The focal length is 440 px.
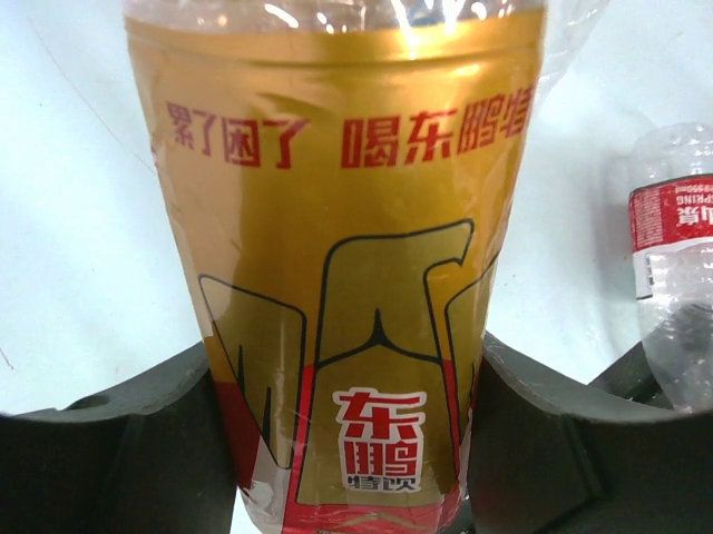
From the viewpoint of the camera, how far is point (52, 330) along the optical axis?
373mm

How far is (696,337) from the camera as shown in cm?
29.8

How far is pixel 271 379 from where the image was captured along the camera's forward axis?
0.080 metres

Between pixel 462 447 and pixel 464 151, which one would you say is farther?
pixel 462 447

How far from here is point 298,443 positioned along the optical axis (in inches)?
3.44

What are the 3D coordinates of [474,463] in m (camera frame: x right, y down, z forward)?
(0.030, 0.051, 0.113)

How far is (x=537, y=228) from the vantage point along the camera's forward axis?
14.41 inches

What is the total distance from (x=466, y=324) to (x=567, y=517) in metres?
0.034

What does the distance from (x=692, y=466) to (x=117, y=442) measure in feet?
0.231

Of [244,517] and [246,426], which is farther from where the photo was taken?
[244,517]

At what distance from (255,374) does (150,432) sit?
1.9 cm

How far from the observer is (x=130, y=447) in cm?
6.4

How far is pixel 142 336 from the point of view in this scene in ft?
1.205

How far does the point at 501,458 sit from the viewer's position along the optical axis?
93mm

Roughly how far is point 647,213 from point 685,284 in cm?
5.8

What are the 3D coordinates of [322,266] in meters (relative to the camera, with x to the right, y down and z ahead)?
(-0.006, -0.001, 0.066)

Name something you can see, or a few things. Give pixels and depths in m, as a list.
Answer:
- amber bottle (347, 223): 0.062 m

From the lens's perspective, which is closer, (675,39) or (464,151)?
(464,151)
